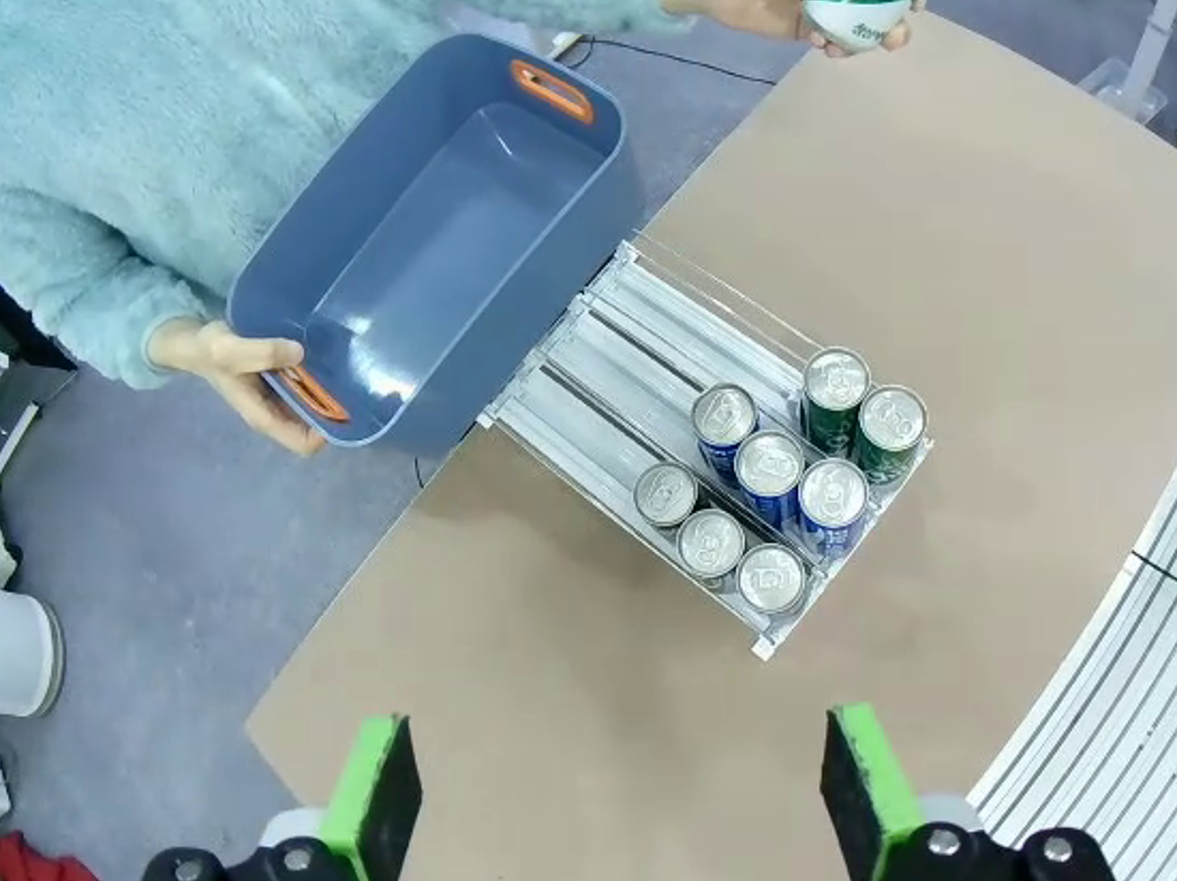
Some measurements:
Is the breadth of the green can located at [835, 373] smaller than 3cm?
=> no
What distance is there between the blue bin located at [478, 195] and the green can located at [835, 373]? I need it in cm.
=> 37.4
